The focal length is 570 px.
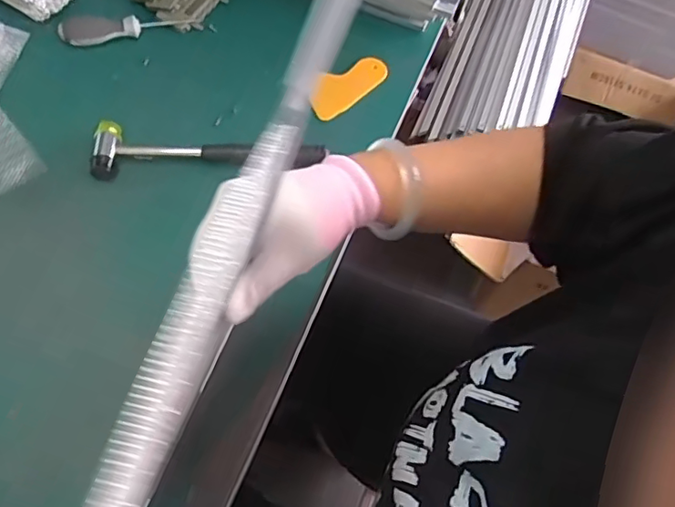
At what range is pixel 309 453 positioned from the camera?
111.1 centimetres

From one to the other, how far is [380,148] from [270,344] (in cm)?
24.4

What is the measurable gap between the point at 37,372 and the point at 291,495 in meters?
0.700

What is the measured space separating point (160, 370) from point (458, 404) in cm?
19.7

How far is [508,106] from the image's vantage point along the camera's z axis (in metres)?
1.086

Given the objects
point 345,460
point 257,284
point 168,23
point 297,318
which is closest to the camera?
point 257,284

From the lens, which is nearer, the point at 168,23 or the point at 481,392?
the point at 481,392

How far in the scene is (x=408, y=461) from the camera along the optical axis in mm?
366

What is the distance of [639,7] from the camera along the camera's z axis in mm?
1511

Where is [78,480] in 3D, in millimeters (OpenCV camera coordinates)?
(-219, 192, 483)

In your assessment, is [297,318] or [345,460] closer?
[297,318]

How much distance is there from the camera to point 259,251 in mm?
376

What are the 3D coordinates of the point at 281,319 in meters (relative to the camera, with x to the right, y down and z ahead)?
(-0.057, 0.067, 0.576)

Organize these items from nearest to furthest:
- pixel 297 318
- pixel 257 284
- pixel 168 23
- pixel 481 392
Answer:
pixel 481 392 < pixel 257 284 < pixel 297 318 < pixel 168 23

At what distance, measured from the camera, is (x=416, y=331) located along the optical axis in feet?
2.456

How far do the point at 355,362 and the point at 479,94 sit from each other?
58.6cm

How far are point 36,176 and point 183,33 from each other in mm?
239

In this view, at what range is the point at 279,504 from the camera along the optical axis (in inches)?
42.75

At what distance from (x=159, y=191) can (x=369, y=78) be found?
278 mm

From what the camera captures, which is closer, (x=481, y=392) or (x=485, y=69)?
(x=481, y=392)

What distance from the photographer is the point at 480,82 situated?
3.465 ft

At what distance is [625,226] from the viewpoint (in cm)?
33.7

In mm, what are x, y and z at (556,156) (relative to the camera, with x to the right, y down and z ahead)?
(166, -74, 432)
